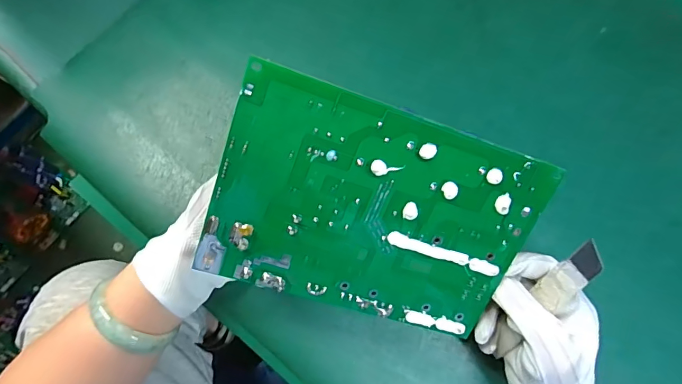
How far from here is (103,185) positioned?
0.358 metres

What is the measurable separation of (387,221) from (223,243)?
0.103m

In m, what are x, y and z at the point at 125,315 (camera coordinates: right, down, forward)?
(-0.150, 0.086, 0.292)

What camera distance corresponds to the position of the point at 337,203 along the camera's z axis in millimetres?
256

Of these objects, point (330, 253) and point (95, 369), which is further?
point (95, 369)

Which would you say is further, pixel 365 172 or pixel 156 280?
pixel 156 280

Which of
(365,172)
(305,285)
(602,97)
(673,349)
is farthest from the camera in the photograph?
(602,97)

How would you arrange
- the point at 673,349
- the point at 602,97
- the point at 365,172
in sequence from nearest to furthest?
the point at 365,172 → the point at 673,349 → the point at 602,97

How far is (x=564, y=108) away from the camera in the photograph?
15.82 inches

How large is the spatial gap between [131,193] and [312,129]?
0.205m

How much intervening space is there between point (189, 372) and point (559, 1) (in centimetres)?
52.0

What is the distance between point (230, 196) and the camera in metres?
0.249

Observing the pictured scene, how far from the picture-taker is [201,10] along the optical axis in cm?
39.9

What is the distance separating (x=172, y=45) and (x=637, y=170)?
0.448 meters

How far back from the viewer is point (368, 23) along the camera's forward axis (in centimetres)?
40.1

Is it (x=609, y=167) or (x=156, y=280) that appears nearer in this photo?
(x=156, y=280)

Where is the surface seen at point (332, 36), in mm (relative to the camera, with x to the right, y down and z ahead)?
(-8, -147, 395)

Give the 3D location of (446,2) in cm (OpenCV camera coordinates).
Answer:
(10.4, -18.7, 41.2)

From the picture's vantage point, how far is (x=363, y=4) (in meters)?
0.406

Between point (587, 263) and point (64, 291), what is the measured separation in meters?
0.409

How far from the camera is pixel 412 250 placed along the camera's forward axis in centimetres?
27.2

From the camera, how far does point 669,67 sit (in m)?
0.402

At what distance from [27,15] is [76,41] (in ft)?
0.183
